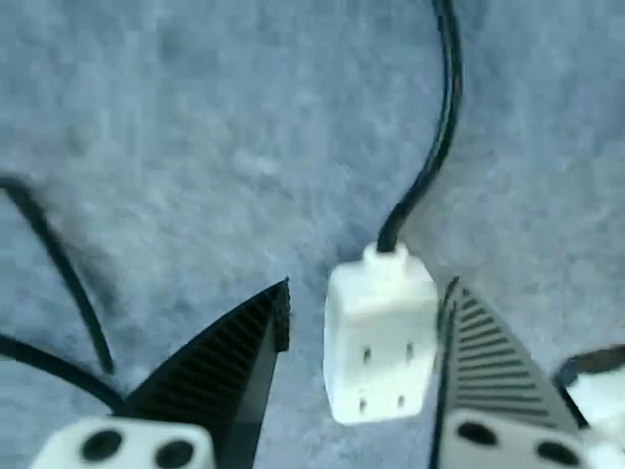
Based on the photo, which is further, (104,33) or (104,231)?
(104,231)

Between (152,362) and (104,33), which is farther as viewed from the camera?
(152,362)

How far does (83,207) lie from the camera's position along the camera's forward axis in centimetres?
11.1

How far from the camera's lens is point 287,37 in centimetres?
9.5

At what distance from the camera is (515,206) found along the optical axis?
0.414 feet

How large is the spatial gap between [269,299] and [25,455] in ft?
0.38

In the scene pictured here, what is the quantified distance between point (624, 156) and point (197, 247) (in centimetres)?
12.0

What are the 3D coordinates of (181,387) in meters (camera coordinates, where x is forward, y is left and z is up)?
(0.090, 0.027, -0.031)

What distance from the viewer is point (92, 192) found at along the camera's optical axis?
10.9 centimetres

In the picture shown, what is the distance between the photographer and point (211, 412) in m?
0.09

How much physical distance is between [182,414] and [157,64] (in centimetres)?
7.2

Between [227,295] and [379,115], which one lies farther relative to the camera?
[227,295]

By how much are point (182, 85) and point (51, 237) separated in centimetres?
5.4

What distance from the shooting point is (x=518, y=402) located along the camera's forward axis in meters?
0.08

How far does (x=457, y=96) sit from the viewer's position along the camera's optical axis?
4.09 inches

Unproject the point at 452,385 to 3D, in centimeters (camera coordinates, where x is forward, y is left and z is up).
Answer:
(8.9, -2.8, -3.0)

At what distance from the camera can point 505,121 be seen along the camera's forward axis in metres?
0.11
